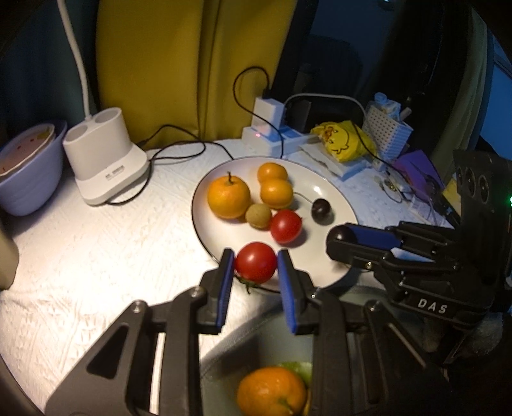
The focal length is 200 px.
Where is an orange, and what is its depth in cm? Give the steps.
Location: (228, 192)
Endpoints: (218, 178), (240, 216)
Span in pixels = √((240 - 218)² + (216 - 178)²) = 44 px
Actual span ≈ 4.2 cm
Depth = focal length × actual span / span in pixels = 200 × 4.2 / 44 = 19.1 cm
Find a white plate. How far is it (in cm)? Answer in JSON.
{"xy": [216, 233], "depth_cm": 18.0}
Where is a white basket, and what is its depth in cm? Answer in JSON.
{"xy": [390, 135], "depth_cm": 33.7}
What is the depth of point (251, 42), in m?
0.20
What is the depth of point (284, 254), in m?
0.11
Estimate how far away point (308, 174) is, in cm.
25.0
